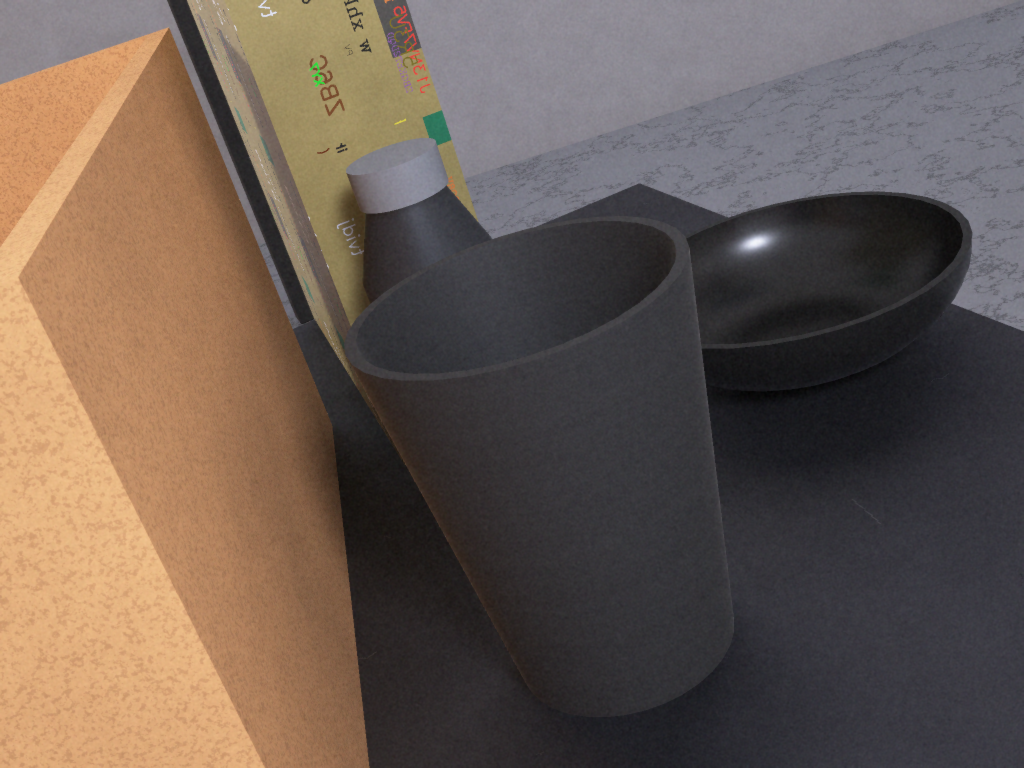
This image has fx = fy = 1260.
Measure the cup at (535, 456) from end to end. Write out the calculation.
Physical size ≈ 12.6 cm
Edge pixels: (509, 234), (566, 712)
Apparent size = √((566 - 509)² + (712 - 234)²) = 481 px
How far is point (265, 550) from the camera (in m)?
0.29
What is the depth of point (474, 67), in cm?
385.2
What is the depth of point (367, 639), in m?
0.38
